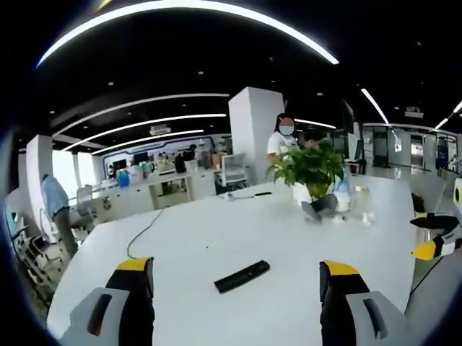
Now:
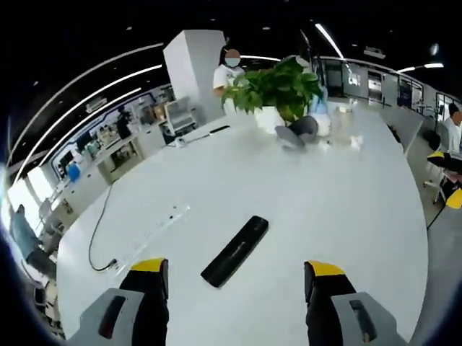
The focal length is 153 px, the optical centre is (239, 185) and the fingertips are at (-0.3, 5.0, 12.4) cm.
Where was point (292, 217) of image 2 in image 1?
[288, 266]
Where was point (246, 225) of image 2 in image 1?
[254, 264]
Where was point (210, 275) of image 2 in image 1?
[220, 285]
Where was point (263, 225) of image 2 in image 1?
[266, 267]
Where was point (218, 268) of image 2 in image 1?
[227, 282]
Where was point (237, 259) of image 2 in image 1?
[241, 281]
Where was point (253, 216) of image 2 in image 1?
[261, 260]
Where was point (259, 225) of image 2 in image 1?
[263, 266]
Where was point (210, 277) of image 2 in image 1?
[219, 285]
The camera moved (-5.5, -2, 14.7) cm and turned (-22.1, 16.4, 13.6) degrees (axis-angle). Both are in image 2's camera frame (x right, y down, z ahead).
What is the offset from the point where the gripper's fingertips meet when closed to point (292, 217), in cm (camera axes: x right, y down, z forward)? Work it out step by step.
In image 1: (288, 266)
Lens distortion: too large to triangulate
Depth ≈ 28.1 cm
Right of the camera ≈ 10.4 cm
Down from the camera ≈ 6.1 cm
Offset = (right, down, depth) - fingertips = (10.4, 6.1, 28.1) - (-0.3, 5.0, 12.4) = (10.7, 1.1, 15.7) cm
Between the fingers? no
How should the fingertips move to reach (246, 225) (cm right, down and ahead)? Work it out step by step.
In image 1: (254, 264)
Lens distortion: too large to triangulate
Depth ≈ 27.5 cm
Right of the camera ≈ 1.3 cm
Down from the camera ≈ 7.4 cm
Offset = (right, down, depth) - fingertips = (1.3, 7.4, 27.5) - (-0.3, 5.0, 12.4) = (1.6, 2.4, 15.1) cm
Between the fingers? no
